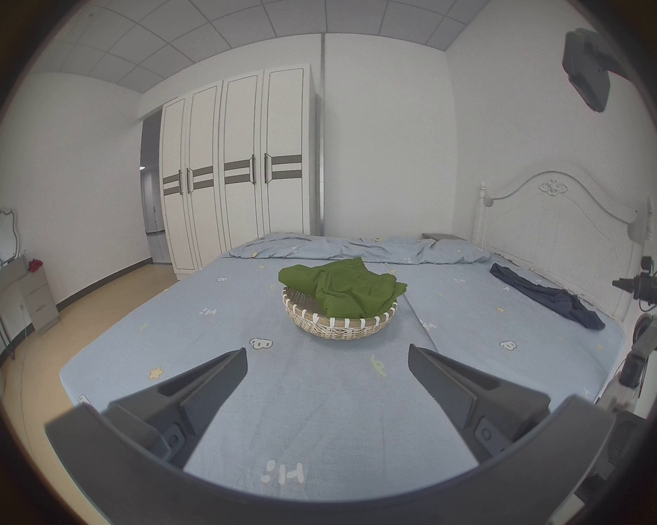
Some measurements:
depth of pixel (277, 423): 19.5 centimetres
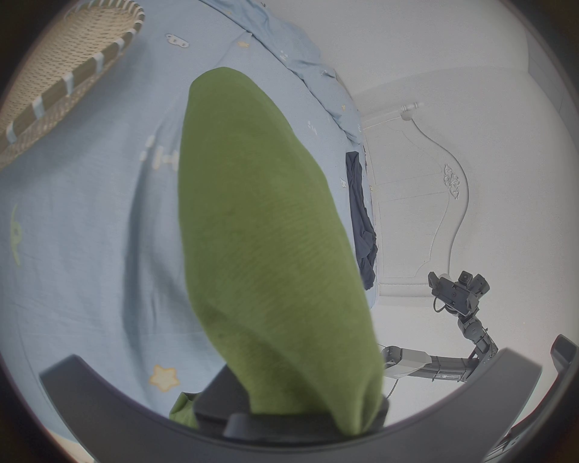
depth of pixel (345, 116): 62.3 centimetres
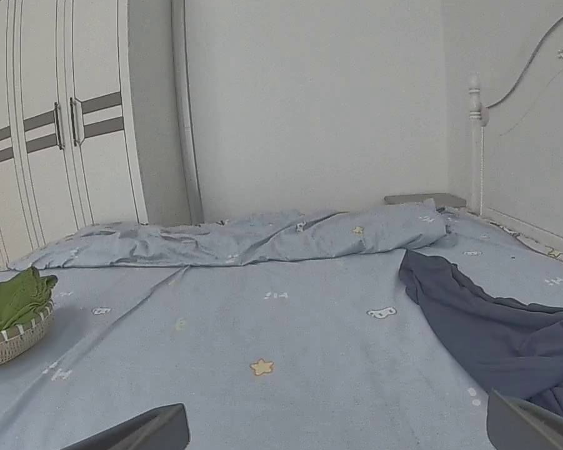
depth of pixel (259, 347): 48.7 centimetres
